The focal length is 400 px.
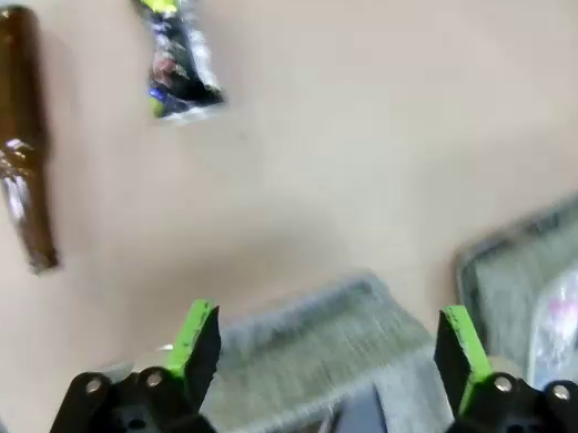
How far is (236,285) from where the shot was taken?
1.031 ft

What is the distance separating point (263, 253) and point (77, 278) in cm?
15.4

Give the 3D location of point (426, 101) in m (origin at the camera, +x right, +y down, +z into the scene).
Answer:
(0.118, -0.099, 0.322)

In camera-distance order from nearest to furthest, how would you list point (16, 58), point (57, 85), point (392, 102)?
point (16, 58), point (57, 85), point (392, 102)

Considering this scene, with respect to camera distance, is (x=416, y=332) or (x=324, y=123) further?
(x=324, y=123)

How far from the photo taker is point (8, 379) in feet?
0.95

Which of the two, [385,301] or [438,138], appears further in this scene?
[438,138]

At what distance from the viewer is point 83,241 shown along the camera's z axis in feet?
0.95

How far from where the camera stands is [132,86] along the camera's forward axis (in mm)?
281

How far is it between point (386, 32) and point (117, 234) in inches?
10.79

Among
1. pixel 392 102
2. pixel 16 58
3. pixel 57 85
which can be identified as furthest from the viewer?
pixel 392 102

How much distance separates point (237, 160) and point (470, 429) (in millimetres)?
255

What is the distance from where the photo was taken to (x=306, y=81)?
0.30 metres

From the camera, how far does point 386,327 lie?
253 millimetres

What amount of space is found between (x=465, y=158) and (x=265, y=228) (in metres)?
0.19

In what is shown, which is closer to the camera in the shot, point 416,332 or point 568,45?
point 416,332

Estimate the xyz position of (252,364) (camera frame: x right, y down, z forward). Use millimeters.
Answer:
(-26, 105, 271)

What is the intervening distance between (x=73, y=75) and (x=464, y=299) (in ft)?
1.25

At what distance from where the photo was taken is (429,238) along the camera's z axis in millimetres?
338

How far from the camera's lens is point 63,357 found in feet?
0.97

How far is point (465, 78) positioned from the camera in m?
0.33

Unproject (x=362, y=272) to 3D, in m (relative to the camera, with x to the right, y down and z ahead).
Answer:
(0.061, 0.047, 0.331)

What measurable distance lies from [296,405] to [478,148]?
0.889 feet
